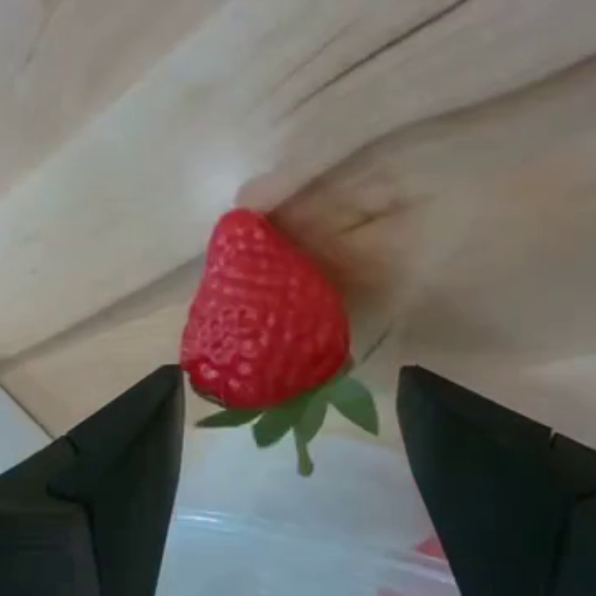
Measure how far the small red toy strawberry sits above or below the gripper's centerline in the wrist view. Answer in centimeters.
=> up by 1.6 cm
